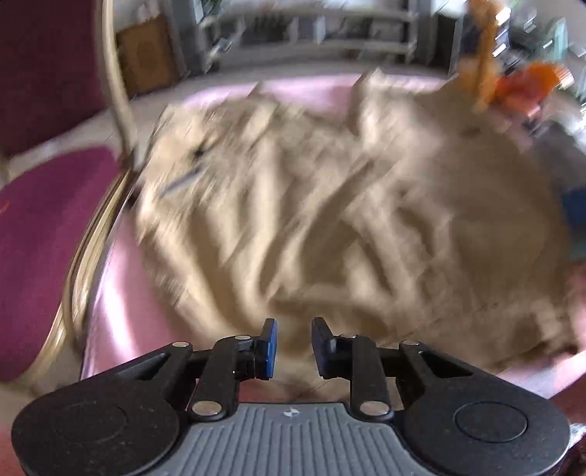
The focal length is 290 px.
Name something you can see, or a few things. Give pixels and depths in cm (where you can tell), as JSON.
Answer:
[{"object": "pink-covered desk", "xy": [117, 294], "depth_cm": 22.4}, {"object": "maroon chair", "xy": [32, 216]}, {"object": "tan garment", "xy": [348, 224]}]

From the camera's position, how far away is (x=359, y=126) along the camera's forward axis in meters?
0.377

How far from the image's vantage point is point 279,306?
0.693 ft

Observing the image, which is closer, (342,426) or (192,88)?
(342,426)

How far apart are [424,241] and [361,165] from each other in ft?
0.397

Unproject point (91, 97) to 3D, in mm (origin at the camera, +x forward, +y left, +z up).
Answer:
(343, 330, 239)

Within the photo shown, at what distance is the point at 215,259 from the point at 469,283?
219 mm

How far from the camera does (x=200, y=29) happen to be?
5.454 ft

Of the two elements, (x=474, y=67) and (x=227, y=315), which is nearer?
(x=227, y=315)

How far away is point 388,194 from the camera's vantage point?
28.1 centimetres

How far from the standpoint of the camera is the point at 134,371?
70 millimetres

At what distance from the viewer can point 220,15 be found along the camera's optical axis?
1.631 m

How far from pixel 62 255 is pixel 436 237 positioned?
37.4 cm

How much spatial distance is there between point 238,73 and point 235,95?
175.1cm

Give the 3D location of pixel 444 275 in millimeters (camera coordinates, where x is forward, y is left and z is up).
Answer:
(217, -128, -30)

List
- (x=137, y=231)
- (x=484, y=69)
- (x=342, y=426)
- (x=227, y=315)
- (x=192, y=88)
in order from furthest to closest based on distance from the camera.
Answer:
(x=192, y=88)
(x=484, y=69)
(x=137, y=231)
(x=227, y=315)
(x=342, y=426)

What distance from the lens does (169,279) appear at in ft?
0.749

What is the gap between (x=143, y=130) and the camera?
4.560 feet
